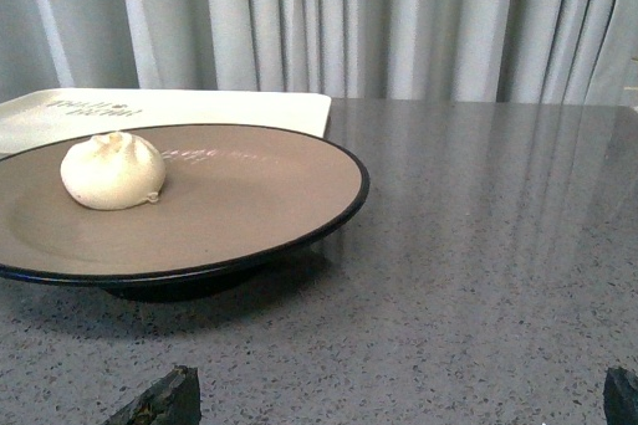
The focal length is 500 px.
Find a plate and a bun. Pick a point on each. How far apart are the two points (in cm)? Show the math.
Plate: pixel (265, 215), depth ≈ 29.4 cm
Bun: pixel (112, 172), depth ≈ 28.0 cm
Gap in the image plane ≈ 8.8 cm
Depth gap = 29.4 − 28.0 = 1.4 cm
Distance = √(gap in the image plane² + depth gap²) = √(8.8² + 1.4²) = 8.9 cm
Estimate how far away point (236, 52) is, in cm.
67.1
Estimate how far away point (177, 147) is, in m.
0.36
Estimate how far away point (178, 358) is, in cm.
21.9
